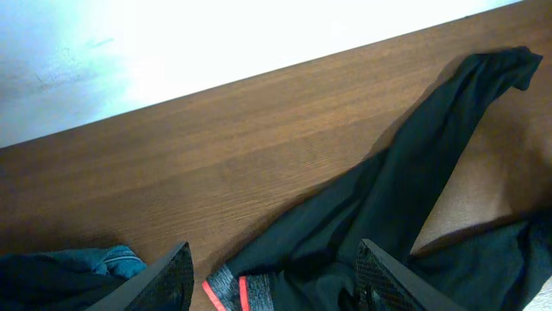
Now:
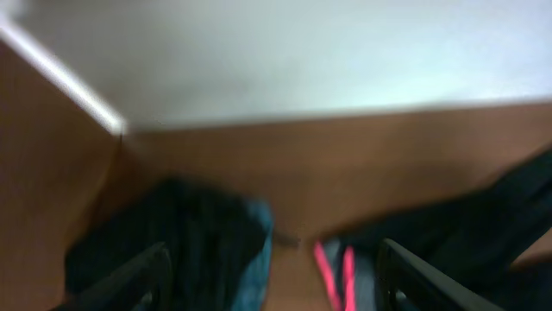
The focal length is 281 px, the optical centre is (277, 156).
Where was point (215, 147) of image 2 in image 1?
[48, 187]
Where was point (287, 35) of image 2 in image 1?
[67, 16]
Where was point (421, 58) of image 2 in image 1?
[279, 16]
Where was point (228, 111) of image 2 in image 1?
[54, 130]
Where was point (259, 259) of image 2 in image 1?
out of view
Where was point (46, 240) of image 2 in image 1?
out of view
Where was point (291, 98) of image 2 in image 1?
[135, 97]
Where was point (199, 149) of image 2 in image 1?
[25, 196]
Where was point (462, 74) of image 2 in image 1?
[334, 27]
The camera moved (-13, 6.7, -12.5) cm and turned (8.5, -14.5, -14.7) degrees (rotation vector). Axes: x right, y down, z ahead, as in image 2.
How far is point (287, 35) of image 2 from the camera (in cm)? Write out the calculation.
Match in image 1: (67, 16)
Lens distortion: small
With the camera's turn undone = (67, 16) rotated by (-8.5, 14.5, 14.7) degrees = (199, 46)
Shift in x = 199 - 287 = -88 px
Pixels from centre = 199 - 277 = -78 px
Depth = (focal length * move right - pixels from centre * move ahead) / shift = (281 * (-13) - (-78) * (-12.5)) / (-88) = (-3653 - 975) / (-88) = -4628 / (-88) = 52.6 cm
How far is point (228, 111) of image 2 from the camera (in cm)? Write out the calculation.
Match in image 1: (54, 130)
Lens distortion: small
With the camera's turn undone = (54, 130) rotated by (-8.5, 14.5, 14.7) degrees = (160, 133)
Shift in x = 160 - 228 = -68 px
Pixels from centre = 160 - 277 = -117 px
Depth = (focal length * move right - pixels from centre * move ahead) / shift = (281 * (-13) - (-117) * (-12.5)) / (-68) = (-3653 - 1462.5) / (-68) = -5115.5 / (-68) = 75.2 cm
